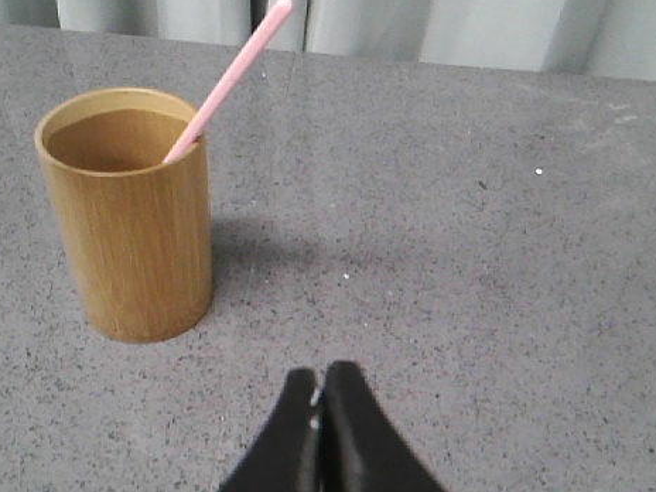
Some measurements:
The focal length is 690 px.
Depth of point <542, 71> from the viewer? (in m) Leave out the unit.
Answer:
0.691
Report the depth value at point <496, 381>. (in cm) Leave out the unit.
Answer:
41.6
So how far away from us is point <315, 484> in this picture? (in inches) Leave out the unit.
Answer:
3.4
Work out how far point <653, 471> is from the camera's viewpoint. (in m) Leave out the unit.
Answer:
0.381
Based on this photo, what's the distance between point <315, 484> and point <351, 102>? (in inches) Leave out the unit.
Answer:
22.2
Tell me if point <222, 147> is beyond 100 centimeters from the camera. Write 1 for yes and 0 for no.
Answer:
0
